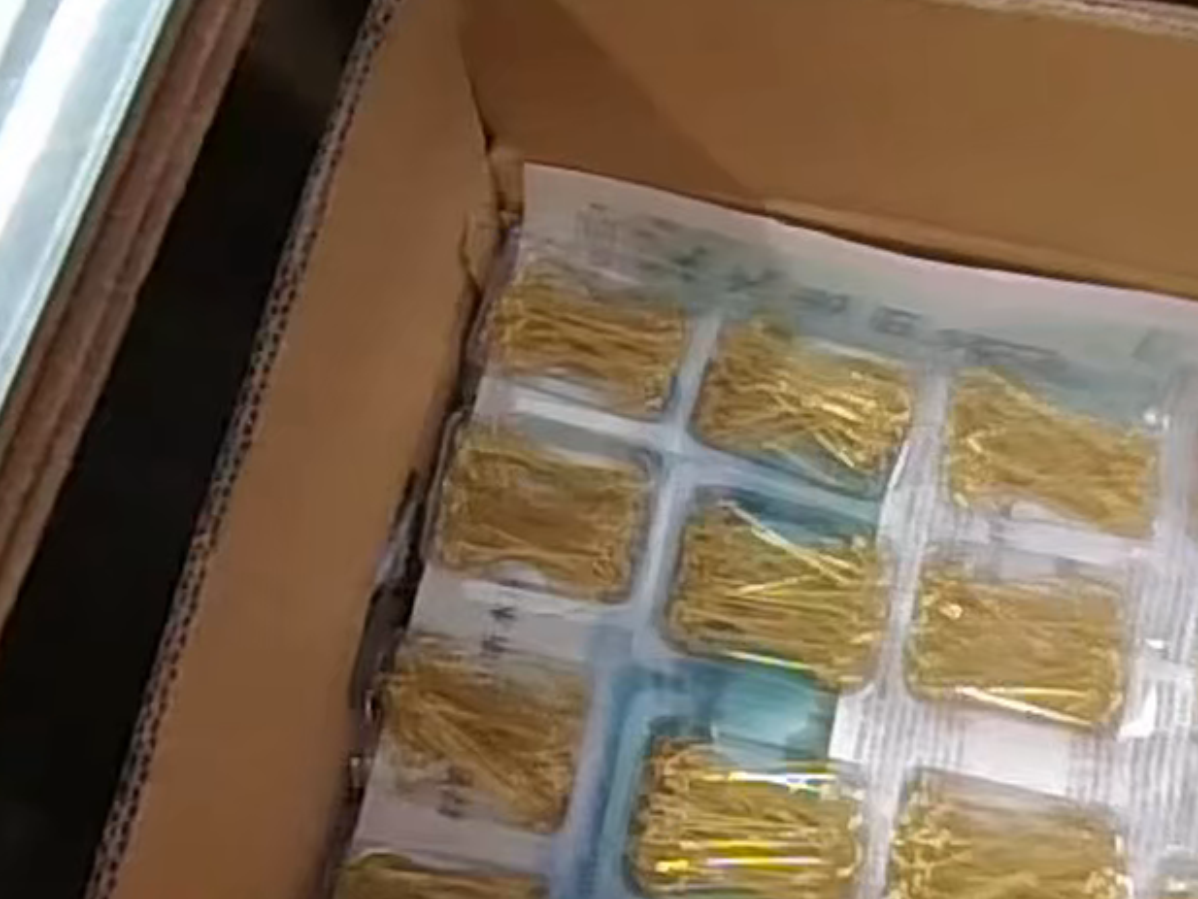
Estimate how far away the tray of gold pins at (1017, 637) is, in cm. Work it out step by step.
Endpoints: (910, 627), (1127, 666)
Actual size ≈ 7.6 cm
Size in the image = √((1127 − 910)² + (666 − 627)²) = 220 px
Focal length ≈ 1430 px
Distance from the camera = focal length × actual size ÷ size in the image = 1430 × 7.6 ÷ 220 = 49.4 cm
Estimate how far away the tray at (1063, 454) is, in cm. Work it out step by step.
Endpoints: (947, 430), (1156, 476)
Actual size ≈ 7.5 cm
Size in the image = √((1156 − 947)² + (476 − 430)²) = 214 px
Distance from the camera = focal length × actual size ÷ size in the image = 1430 × 7.5 ÷ 214 = 50.1 cm
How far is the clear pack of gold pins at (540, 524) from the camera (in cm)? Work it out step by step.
Endpoints: (435, 492), (643, 541)
Actual size ≈ 7.6 cm
Size in the image = √((643 − 435)² + (541 − 492)²) = 214 px
Distance from the camera = focal length × actual size ÷ size in the image = 1430 × 7.6 ÷ 214 = 50.8 cm
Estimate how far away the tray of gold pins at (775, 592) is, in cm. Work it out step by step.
Endpoints: (673, 566), (885, 619)
Actual size ≈ 7.6 cm
Size in the image = √((885 − 673)² + (619 − 566)²) = 219 px
Distance from the camera = focal length × actual size ÷ size in the image = 1430 × 7.6 ÷ 219 = 49.6 cm
